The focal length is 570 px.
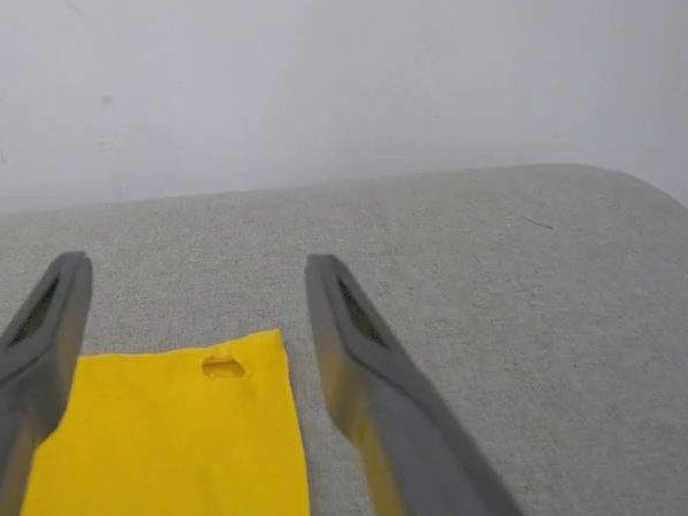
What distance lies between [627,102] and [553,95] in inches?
2.94

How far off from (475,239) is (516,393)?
0.129 m

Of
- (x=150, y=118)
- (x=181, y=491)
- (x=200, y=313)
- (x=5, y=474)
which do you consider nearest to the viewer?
(x=5, y=474)

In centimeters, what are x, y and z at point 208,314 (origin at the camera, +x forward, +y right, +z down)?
(32.8, -7.9, 3.4)

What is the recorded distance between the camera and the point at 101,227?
40.1cm

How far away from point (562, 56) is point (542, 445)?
1.349 ft

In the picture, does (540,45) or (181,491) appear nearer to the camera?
(181,491)

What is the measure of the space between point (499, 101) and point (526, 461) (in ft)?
1.327

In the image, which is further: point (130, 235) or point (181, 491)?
point (130, 235)

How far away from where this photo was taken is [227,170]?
23.17 inches

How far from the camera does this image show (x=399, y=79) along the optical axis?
557 millimetres

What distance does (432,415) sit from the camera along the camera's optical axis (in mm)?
81

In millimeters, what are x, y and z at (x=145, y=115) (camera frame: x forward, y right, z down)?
(527, -195, -141)

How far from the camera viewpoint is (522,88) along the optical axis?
58.7 cm

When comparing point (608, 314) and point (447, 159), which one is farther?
point (447, 159)

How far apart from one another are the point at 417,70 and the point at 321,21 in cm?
10.7

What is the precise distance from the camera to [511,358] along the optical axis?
322 mm

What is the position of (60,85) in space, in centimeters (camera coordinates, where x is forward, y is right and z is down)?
(48.8, -26.9, -16.5)

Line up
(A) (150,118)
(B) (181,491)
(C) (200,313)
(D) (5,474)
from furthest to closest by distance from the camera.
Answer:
1. (A) (150,118)
2. (C) (200,313)
3. (B) (181,491)
4. (D) (5,474)

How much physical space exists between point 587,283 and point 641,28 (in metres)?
0.316

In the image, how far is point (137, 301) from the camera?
335 millimetres

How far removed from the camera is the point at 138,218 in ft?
1.358

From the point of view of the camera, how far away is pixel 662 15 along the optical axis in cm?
55.7
